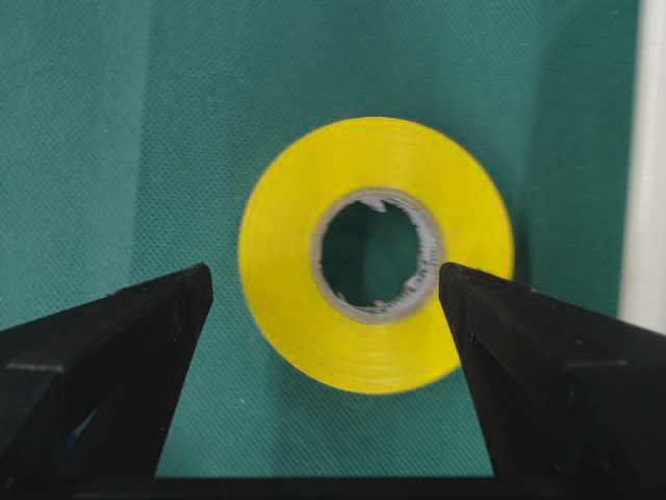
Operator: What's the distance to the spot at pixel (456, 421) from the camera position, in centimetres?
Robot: Around 20.4 cm.
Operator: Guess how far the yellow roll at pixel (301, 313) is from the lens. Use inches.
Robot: About 7.1 in from the camera.
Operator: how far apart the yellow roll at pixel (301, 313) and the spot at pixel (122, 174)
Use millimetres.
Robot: They're about 65 mm apart.
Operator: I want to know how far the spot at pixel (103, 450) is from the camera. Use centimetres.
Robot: Depth: 11.9 cm.
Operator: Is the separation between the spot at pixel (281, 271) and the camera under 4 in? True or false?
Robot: false
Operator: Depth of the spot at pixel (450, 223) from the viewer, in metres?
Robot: It's 0.185 m away.
